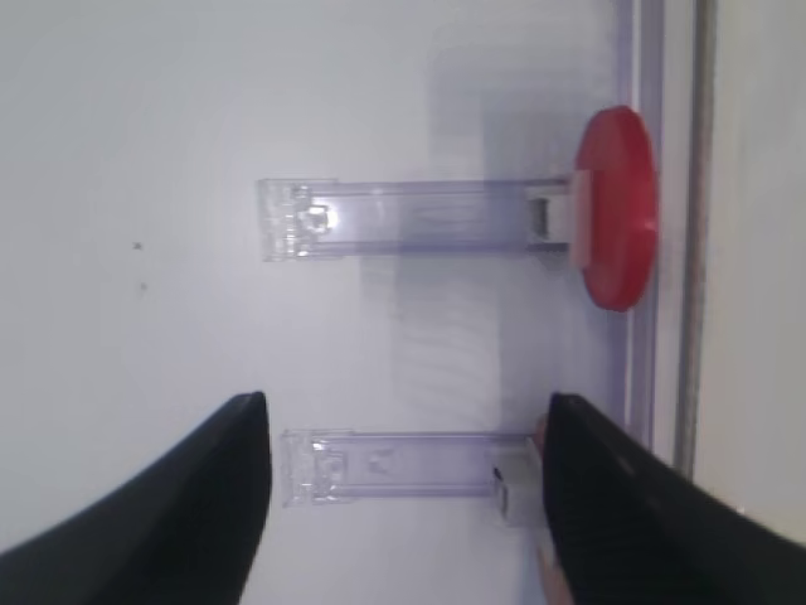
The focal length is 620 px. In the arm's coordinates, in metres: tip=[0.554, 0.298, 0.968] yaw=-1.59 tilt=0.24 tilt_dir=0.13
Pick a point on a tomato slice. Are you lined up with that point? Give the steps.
Tomato slice: pixel (617, 208)
Going straight down, the gripper lands at: (417, 281)
Offset right in the picture ≈ 0.074 m
Offset up in the picture ≈ 0.037 m
Picture right, in the arm's axes = (cos(yaw), sin(yaw)) = (cos(-1.59), sin(-1.59)) = (-0.019, -1.000)
Picture up, in the arm's axes = (-sin(yaw), cos(yaw)) = (1.000, -0.019)
Move = offset right * picture right + offset up * picture up = 0.074 * (-0.019, -1.000) + 0.037 * (1.000, -0.019) = (0.036, -0.075) m
New position = tip + move = (0.554, 0.298) + (0.036, -0.075) = (0.590, 0.223) m
Distance to move = sqrt(0.036^2 + (-0.075)^2) = 0.083 m
Lined up (within 0.02 m)? 0.083 >= 0.02, so no
